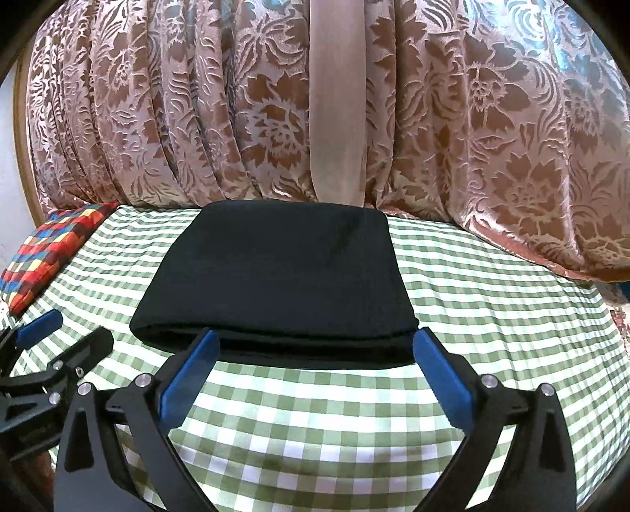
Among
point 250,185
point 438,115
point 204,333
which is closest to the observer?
point 204,333

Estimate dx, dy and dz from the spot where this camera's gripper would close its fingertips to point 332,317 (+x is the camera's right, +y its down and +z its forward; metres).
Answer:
(0.014, 0.007, 0.065)

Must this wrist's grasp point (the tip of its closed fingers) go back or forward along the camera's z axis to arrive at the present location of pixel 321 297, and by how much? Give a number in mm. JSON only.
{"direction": "forward", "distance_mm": 82}

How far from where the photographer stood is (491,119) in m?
0.27

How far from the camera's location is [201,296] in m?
0.21

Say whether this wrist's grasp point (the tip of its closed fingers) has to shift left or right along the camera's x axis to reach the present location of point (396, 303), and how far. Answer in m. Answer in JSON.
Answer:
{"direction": "right", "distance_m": 0.072}

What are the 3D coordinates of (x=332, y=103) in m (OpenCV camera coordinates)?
(0.027, -0.246, 0.311)

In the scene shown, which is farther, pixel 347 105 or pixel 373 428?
pixel 347 105

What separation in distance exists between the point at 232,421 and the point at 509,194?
528 millimetres

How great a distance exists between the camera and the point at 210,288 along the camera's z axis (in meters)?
0.22

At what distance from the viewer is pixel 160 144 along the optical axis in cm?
37.8

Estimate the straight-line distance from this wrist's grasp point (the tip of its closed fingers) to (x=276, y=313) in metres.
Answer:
0.07

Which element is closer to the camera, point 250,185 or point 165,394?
point 165,394

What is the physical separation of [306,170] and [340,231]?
0.20 metres

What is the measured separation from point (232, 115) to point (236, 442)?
0.45 m

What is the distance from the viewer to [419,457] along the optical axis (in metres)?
0.14

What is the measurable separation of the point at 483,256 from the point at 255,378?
409 mm

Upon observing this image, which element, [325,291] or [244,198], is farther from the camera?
[244,198]

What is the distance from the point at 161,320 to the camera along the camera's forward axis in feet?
0.62

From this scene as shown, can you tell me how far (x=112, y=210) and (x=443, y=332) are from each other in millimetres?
770

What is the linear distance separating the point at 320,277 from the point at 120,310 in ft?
0.95

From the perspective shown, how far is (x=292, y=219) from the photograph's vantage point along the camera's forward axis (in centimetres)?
29.7

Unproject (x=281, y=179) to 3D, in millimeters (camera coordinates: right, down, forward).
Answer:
(-64, -164, 448)

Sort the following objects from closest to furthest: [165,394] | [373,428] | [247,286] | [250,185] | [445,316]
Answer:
[165,394]
[373,428]
[247,286]
[445,316]
[250,185]

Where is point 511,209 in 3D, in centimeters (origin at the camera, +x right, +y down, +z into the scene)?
(37.6, -10.4, 34.1)

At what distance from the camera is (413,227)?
0.41 m

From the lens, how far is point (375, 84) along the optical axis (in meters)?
0.28
